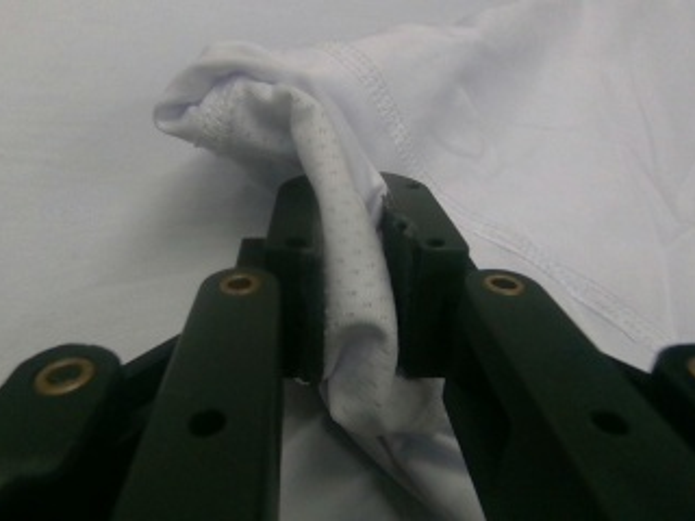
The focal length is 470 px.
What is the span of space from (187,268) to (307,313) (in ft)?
0.124

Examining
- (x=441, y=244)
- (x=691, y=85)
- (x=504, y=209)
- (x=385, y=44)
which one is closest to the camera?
(x=441, y=244)

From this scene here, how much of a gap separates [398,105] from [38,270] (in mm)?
82

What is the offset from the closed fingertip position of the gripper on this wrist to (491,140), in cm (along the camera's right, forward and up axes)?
(4.1, 2.1, 2.8)

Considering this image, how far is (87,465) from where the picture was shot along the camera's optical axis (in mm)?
49

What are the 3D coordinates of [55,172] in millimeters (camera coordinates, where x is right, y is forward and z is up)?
(-66, 102, 20)

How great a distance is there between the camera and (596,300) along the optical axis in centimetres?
11.3

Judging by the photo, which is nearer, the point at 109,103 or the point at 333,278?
the point at 333,278

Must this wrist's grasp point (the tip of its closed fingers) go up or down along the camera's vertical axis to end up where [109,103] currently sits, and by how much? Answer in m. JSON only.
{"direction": "up", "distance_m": 0.035}

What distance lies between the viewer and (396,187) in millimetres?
94

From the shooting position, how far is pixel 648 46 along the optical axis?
174mm

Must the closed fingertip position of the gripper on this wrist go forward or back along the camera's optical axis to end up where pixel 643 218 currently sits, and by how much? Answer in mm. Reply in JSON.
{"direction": "forward", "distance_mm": 23}

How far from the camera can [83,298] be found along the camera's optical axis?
0.092 meters

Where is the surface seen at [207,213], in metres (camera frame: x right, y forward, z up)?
(-0.032, 0.107, 0.011)

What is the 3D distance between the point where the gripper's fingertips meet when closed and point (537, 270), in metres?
0.046

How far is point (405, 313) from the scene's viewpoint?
8.0cm

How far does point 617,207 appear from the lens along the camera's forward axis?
0.424 feet

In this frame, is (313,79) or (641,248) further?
(641,248)

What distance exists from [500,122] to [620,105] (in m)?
0.047

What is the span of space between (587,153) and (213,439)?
0.421 feet

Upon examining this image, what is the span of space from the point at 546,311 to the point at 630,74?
5.10 inches

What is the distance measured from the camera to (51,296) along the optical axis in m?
0.090

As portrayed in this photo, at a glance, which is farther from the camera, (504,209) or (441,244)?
(504,209)

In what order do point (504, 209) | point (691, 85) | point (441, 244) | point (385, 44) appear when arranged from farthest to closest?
1. point (691, 85)
2. point (504, 209)
3. point (385, 44)
4. point (441, 244)

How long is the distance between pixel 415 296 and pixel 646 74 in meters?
0.140

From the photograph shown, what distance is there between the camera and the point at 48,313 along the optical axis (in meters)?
0.089

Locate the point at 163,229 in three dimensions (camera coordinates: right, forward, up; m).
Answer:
(-0.041, 0.102, 0.007)
